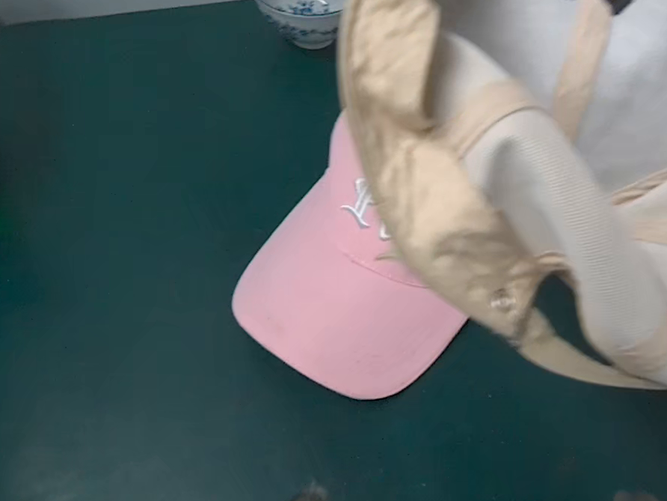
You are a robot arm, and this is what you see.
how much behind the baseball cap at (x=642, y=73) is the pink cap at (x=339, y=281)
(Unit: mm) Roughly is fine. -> 200 mm
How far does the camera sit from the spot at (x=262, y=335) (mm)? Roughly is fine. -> 377 mm
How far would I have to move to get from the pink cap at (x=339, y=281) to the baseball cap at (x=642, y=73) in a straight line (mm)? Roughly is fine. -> 248 mm
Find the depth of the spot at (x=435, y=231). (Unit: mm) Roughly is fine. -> 167 mm
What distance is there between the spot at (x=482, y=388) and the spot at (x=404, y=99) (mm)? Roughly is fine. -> 250 mm
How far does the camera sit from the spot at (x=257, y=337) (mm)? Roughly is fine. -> 379 mm
